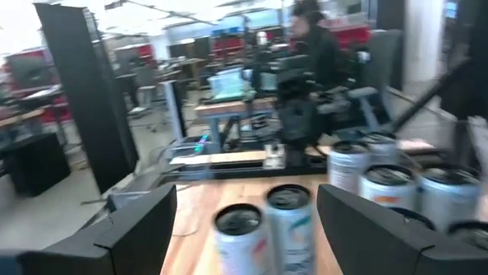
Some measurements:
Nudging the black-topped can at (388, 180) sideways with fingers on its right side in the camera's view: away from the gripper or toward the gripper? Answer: Toward the gripper
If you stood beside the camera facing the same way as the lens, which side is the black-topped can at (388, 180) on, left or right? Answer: Right
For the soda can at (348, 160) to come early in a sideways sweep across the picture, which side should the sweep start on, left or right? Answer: Right
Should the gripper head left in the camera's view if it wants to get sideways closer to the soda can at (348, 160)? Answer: No
